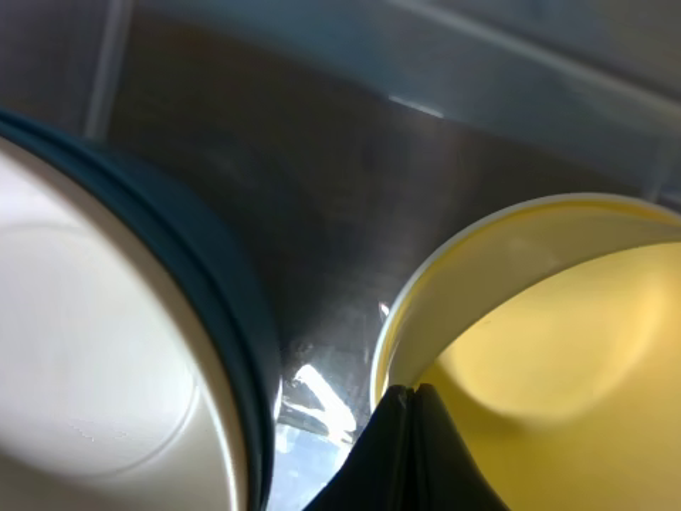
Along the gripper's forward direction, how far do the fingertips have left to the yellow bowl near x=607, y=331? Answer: 6.9 cm more.
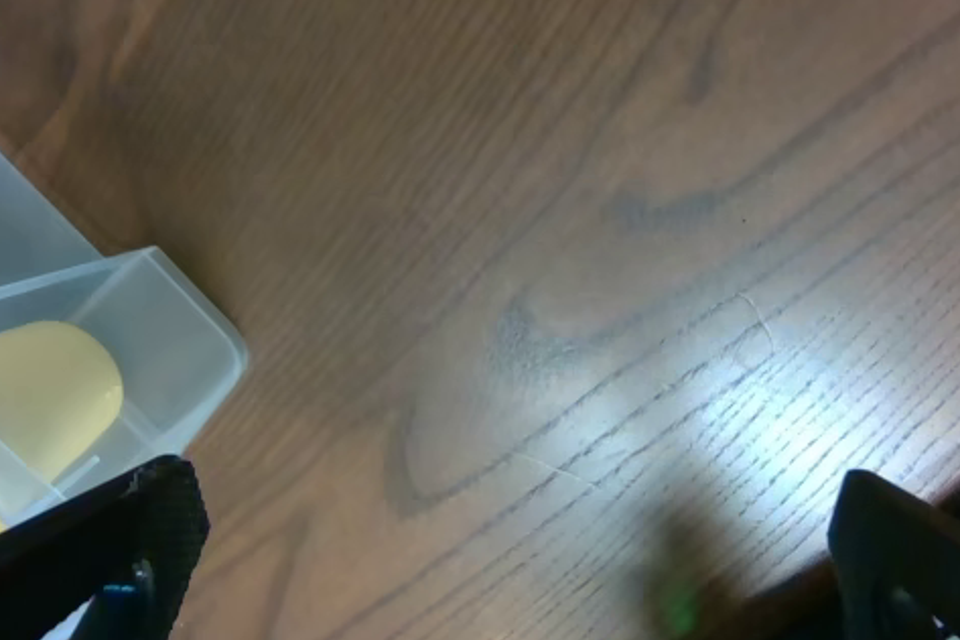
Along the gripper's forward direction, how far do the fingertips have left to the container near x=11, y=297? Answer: 19.1 cm more.
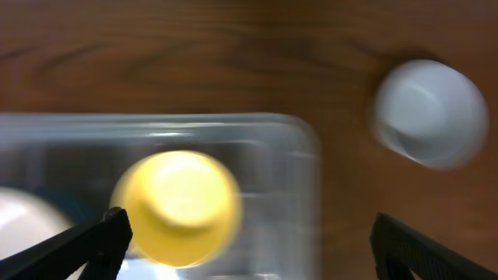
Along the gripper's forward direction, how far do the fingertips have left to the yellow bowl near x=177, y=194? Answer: 17.9 cm more.
